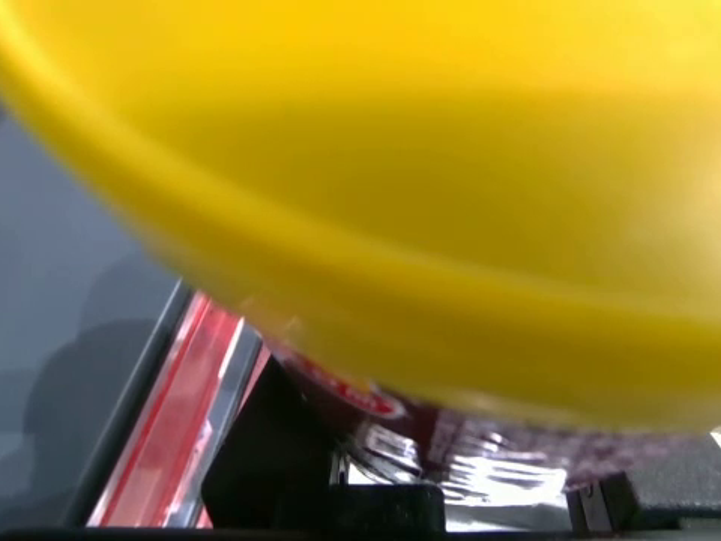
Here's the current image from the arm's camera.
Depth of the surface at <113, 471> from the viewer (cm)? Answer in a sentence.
It's about 20.7 cm away.
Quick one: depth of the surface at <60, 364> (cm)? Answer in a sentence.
That's 22.0 cm.
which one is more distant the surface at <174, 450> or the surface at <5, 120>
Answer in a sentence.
The surface at <5, 120> is further.
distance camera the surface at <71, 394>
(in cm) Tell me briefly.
Looks like 21.5 cm.
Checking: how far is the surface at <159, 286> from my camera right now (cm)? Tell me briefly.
24.7 cm, roughly.
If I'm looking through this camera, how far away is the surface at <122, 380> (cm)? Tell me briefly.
About 22.2 cm.
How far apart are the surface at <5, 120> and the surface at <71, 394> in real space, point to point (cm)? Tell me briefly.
Looks like 15.9 cm.
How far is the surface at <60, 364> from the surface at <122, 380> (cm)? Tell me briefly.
Roughly 2.6 cm in a straight line.
